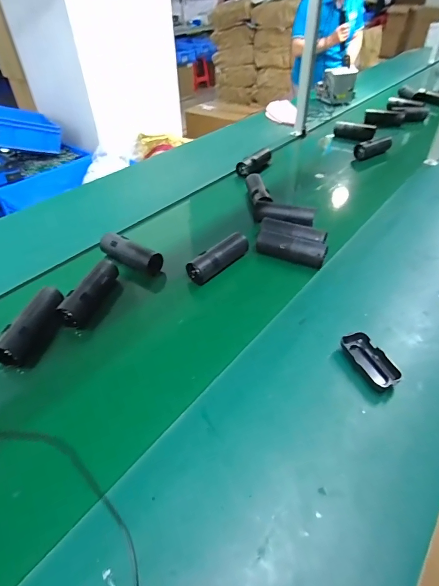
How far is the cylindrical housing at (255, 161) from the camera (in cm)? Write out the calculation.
Edges: (236, 174), (271, 154)
Actual size ≈ 14.5 cm
Size in pixels = sqrt((271 - 236)^2 + (174 - 154)^2) = 40 px
Focal length ≈ 350 px
Depth = focal length * actual size / size in pixels = 350 * 14.5 / 40 = 126.9 cm
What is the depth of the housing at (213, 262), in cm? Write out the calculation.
Edges: (190, 278), (246, 237)
Actual size ≈ 16.5 cm
Size in pixels = sqrt((246 - 190)^2 + (278 - 237)^2) = 69 px
Depth = focal length * actual size / size in pixels = 350 * 16.5 / 69 = 83.7 cm
